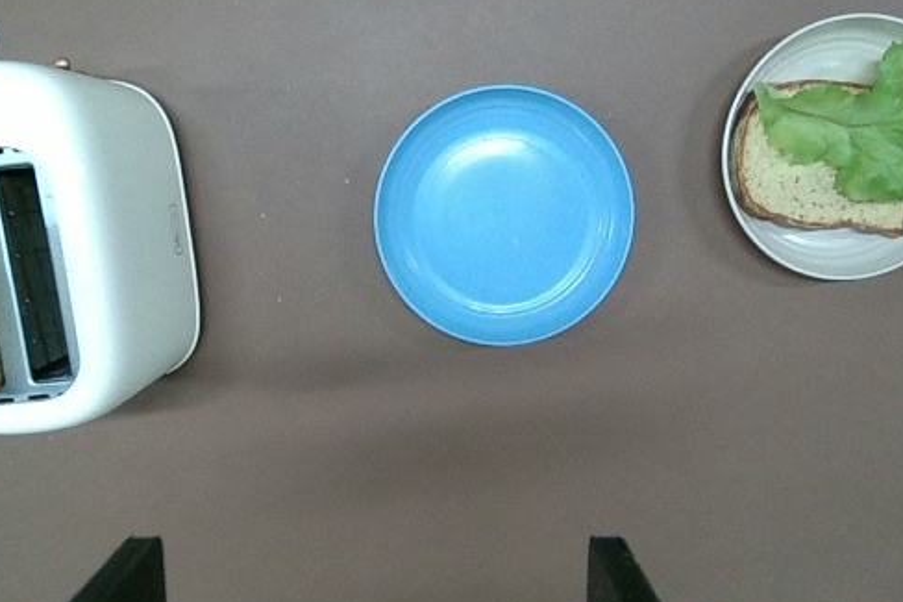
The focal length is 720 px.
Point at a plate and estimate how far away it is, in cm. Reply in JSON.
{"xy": [506, 208], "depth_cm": 56.5}
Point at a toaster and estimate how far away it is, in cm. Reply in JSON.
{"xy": [61, 160], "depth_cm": 41.0}
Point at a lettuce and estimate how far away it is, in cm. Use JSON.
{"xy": [892, 137], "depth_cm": 53.5}
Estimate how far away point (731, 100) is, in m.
0.559
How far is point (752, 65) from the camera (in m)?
0.555
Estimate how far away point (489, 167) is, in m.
0.560
